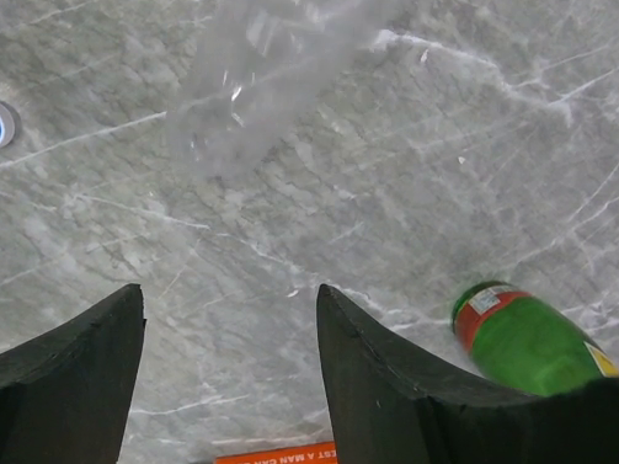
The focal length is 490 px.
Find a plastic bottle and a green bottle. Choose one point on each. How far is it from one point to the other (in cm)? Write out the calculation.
Plastic bottle: pixel (300, 5), depth ≈ 29.6 cm
Green bottle: pixel (522, 344), depth ≈ 30.8 cm
Offset in the image plane ≈ 25.5 cm
Depth offset = 30.8 - 29.6 = 1.2 cm
Distance = sqrt(offset in the image plane^2 + depth offset^2) = sqrt(25.5^2 + 1.2^2) = 25.5 cm
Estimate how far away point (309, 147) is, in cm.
32.8
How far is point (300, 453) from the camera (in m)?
0.42
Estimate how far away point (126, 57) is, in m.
0.30
